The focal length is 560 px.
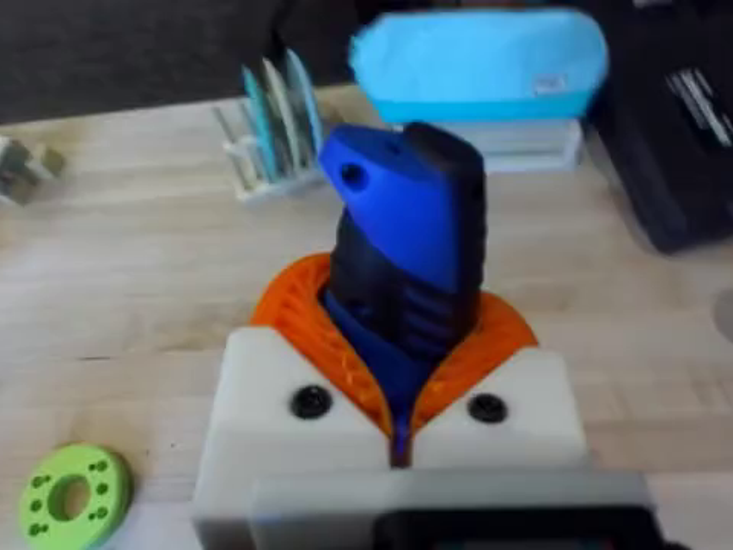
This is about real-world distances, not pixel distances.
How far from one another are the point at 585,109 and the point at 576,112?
0.033 ft

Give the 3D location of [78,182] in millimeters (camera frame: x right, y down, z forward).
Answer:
(-344, -111, 679)

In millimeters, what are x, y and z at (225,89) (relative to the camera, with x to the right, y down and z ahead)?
(-459, -606, 1833)

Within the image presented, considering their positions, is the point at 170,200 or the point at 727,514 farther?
the point at 170,200

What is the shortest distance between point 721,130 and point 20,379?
0.73 m

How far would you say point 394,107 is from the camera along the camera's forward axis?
559 millimetres

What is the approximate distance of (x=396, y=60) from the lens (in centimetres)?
52.6

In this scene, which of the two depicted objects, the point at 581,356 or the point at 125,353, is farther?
the point at 125,353

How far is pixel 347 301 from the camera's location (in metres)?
0.16

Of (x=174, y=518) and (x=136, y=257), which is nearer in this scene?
(x=174, y=518)

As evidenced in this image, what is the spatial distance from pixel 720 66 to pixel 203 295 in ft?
1.93

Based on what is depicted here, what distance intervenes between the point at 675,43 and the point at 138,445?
0.68 m

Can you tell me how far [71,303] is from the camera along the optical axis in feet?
1.97

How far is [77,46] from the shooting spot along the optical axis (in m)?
2.01

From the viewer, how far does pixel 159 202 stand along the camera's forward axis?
65.0cm

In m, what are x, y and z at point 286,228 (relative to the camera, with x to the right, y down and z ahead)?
(-0.087, -0.051, 0.615)

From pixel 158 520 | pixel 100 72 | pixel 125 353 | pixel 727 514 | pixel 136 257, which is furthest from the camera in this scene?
pixel 100 72

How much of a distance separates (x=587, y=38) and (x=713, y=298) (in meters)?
0.28

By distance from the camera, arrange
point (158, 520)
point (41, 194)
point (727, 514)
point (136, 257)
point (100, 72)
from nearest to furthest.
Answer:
point (727, 514), point (158, 520), point (136, 257), point (41, 194), point (100, 72)

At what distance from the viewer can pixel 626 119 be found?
1.824ft

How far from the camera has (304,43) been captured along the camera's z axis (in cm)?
179.3

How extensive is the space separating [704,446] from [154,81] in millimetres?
1918

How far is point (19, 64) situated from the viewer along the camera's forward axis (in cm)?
200.7
